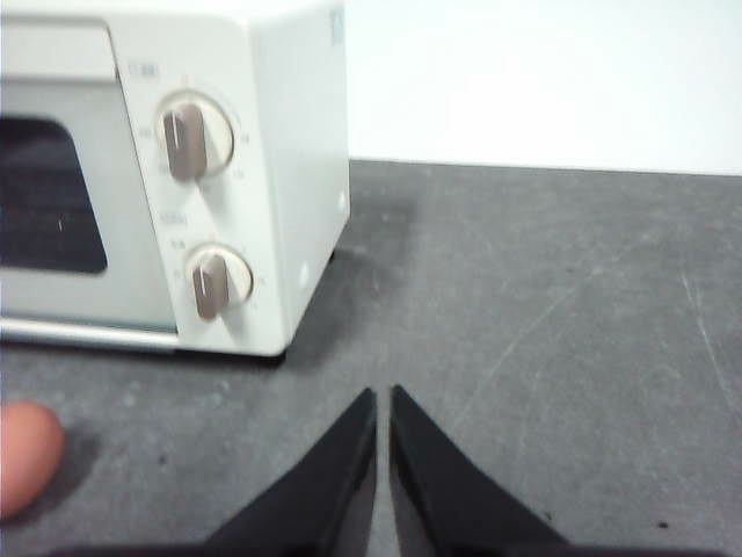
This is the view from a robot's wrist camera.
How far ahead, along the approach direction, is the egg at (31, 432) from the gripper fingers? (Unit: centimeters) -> around 9.6 cm
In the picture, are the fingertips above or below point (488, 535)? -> above
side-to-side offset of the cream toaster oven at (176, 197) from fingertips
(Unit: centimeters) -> 10.1 cm left
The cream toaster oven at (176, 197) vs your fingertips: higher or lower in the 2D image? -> higher
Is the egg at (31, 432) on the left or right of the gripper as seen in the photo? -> left
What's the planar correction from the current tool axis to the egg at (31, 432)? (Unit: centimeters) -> 16.2 cm left and 8.3 cm down
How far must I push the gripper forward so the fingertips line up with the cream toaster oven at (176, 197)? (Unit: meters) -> around 0.151 m
